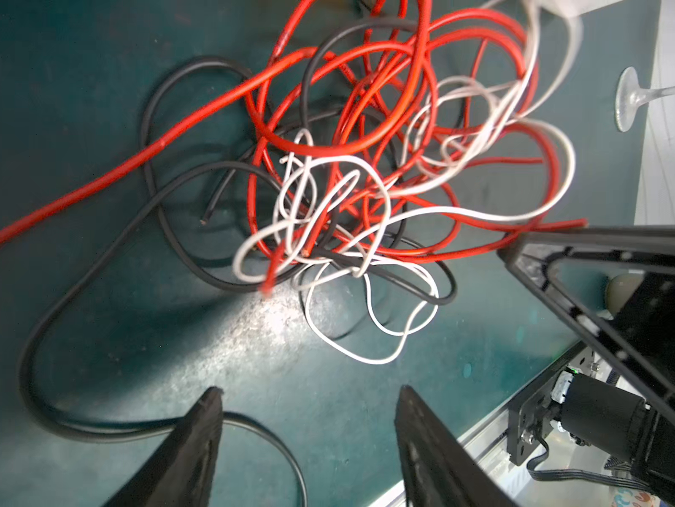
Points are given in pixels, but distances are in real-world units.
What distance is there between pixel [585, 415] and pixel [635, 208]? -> approx. 12.4 inches
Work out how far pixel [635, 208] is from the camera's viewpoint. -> approx. 18.4 inches
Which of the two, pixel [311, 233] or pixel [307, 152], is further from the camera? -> pixel [311, 233]
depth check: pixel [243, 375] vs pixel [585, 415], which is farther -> pixel [585, 415]
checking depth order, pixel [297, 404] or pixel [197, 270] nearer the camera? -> pixel [197, 270]
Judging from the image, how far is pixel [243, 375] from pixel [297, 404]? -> approx. 1.5 inches
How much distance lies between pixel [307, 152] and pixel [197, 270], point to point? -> approx. 2.4 inches
